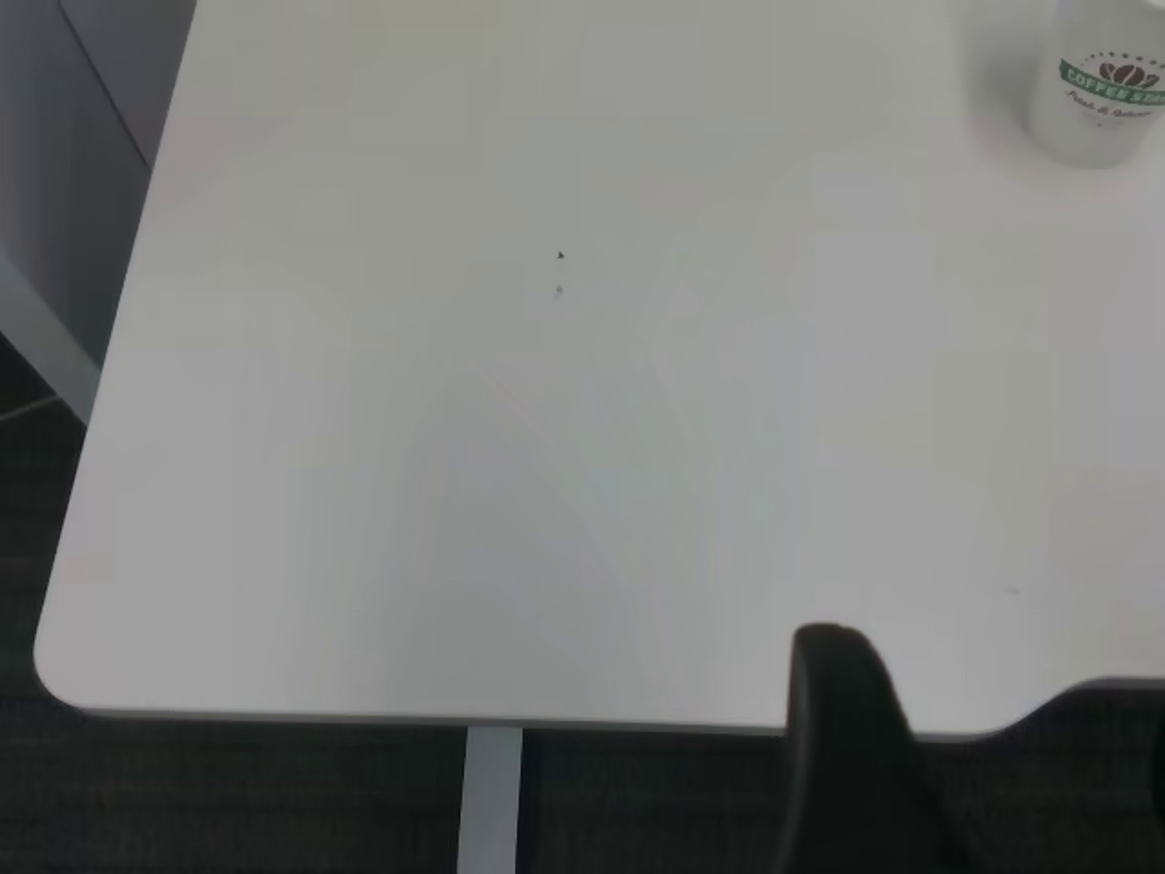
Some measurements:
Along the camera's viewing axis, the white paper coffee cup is 56 cm out.
